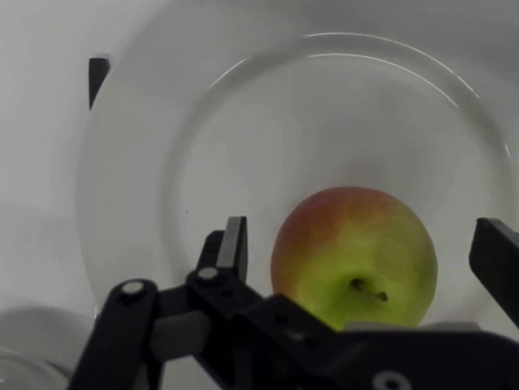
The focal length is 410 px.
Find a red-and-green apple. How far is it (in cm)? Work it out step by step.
Pixel: (354, 235)
Edge pixels: (270, 261), (435, 254)
Apparent size = sqrt((435 - 270)^2 + (261 - 254)^2) = 165 px
Real size ≈ 6.4 cm
Depth = focal length * real size / apparent size = 410 * 6.4 / 165 = 15.9 cm
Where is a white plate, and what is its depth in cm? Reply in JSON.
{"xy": [366, 0], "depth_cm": 19.7}
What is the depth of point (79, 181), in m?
0.214
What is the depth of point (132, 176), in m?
0.217
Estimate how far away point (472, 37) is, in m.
0.196
